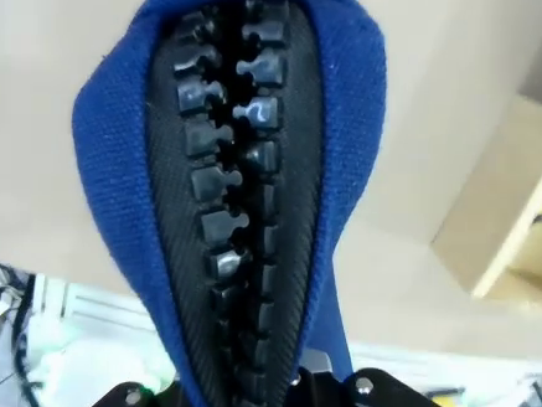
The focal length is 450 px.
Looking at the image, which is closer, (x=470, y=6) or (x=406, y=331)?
(x=470, y=6)

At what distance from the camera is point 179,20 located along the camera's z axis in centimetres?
7.4

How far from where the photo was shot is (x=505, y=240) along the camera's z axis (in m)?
0.351

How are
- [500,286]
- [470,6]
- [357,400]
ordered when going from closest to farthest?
[357,400] → [470,6] → [500,286]

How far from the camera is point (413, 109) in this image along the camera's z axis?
36.9 cm

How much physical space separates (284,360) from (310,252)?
21 millimetres

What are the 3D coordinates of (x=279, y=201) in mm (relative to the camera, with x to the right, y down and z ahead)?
(1, 0, 73)

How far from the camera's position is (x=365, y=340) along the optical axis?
50.6 cm

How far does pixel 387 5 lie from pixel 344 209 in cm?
30.0

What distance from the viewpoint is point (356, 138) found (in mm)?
75

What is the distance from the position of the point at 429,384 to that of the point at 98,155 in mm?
882

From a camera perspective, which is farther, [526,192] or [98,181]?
[526,192]

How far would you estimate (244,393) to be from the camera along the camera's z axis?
8.1 cm

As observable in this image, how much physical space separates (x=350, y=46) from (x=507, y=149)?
36.1 cm

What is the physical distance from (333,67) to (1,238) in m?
0.401

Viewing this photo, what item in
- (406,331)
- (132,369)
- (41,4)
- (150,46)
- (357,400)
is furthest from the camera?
(132,369)

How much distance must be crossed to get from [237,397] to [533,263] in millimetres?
536

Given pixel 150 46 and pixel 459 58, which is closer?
pixel 150 46

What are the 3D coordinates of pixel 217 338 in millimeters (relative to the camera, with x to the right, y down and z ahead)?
(-10, 24, 79)

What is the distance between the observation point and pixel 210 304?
0.077m

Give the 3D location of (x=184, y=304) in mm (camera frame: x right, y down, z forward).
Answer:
(-15, 18, 75)

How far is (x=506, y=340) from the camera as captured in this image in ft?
1.854

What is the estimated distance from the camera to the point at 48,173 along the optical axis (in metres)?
0.345
